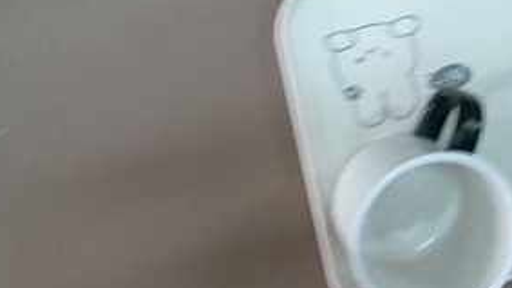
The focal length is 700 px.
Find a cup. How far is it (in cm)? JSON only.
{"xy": [427, 220], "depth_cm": 46.4}
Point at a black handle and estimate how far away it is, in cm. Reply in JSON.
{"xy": [447, 100], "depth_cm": 42.6}
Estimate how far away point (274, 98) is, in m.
0.436
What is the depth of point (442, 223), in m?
0.466
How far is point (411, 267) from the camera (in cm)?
45.8
